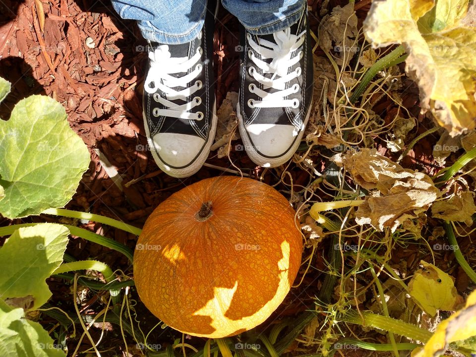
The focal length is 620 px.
### Camera-to-black canvas upper at column 301, row 81 range?
approx. 87.8 cm

### In three-dimensional space, how far apart are the pumpkin at column 218, row 256 and the black canvas upper at column 301, row 81?
approx. 29.1 cm

### How far is the dried brown leaf at column 387, row 189 from me, looking through this camera?
approx. 72.4 cm

### How far is the surface at column 137, row 128 located from the white rubber toe cap at column 177, row 149?
approx. 11.7 cm

